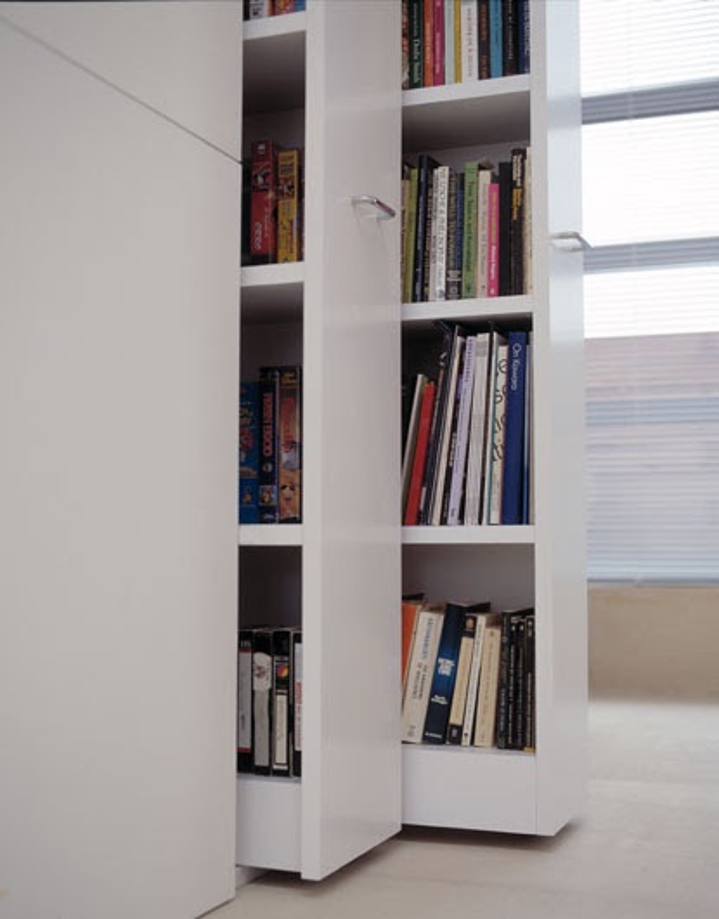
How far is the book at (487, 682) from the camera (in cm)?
201.6
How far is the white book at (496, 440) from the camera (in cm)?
203.8
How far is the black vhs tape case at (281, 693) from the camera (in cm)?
173.3
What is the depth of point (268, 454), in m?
1.800
